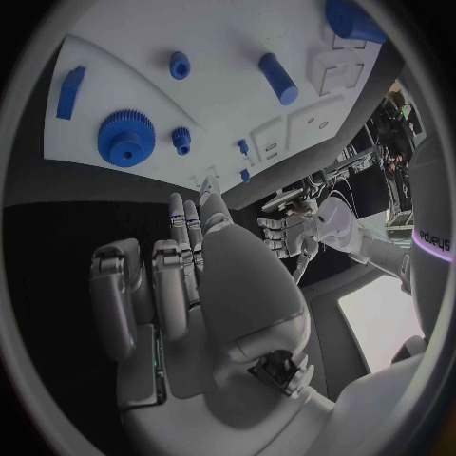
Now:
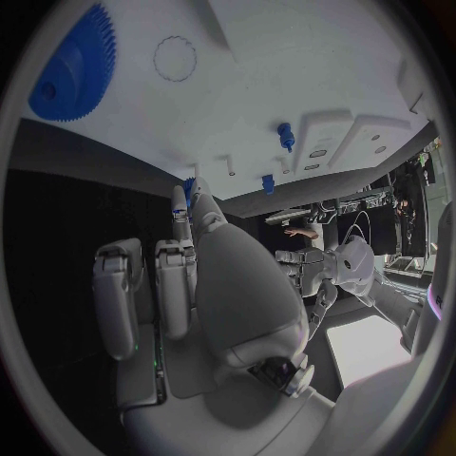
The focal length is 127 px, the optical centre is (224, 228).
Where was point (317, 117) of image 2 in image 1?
[259, 129]
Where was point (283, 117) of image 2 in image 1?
[239, 137]
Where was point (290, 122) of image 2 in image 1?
[244, 138]
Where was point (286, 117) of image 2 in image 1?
[240, 137]
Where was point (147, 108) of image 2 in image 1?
[168, 155]
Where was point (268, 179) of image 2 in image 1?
[244, 172]
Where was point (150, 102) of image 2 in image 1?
[169, 152]
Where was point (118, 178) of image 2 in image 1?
[143, 196]
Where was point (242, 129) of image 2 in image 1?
[217, 151]
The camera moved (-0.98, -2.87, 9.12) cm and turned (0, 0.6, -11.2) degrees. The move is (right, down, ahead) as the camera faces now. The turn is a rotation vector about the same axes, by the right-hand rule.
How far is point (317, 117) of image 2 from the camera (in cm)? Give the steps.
Match in image 1: (259, 129)
Lens distortion: too large to triangulate
Depth by eye ≈ 8.0 cm
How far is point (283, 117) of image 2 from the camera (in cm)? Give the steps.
Match in image 1: (239, 137)
Lens distortion: too large to triangulate
Depth by eye ≈ 8.8 cm
